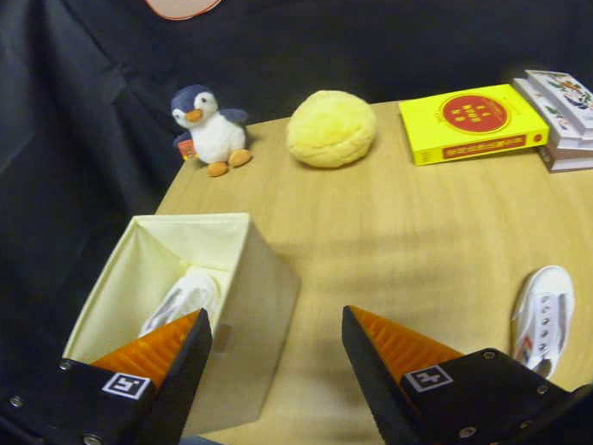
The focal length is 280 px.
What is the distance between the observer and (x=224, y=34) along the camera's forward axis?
541 mm

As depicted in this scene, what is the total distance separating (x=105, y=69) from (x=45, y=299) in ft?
2.825

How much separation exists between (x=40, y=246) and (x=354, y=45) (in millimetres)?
1041

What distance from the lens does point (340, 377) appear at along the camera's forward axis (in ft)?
0.939

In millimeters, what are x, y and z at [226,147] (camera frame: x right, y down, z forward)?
(-143, -178, 551)

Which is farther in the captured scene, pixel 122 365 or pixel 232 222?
pixel 232 222

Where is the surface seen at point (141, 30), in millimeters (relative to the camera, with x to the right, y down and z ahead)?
(-442, -635, 538)

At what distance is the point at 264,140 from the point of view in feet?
2.028

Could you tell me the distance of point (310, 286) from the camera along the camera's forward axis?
1.233 ft

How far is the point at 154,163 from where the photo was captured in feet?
2.912

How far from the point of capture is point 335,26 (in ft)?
1.545

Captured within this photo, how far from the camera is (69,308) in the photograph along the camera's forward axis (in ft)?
2.101

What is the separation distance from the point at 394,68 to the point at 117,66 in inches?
32.55

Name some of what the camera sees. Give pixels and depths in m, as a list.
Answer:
- yellow round plush [330, 128]: 0.420 m
- cream fabric storage box [262, 283]: 0.269 m
- wooden table [425, 240]: 0.361 m
- yellow book [472, 122]: 0.386 m
- plush penguin [213, 128]: 0.522 m

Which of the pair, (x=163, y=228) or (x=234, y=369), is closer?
(x=234, y=369)

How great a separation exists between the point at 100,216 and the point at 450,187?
959 mm

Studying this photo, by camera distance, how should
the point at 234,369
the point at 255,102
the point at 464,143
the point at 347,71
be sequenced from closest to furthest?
the point at 234,369
the point at 464,143
the point at 347,71
the point at 255,102

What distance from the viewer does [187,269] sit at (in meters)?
0.414
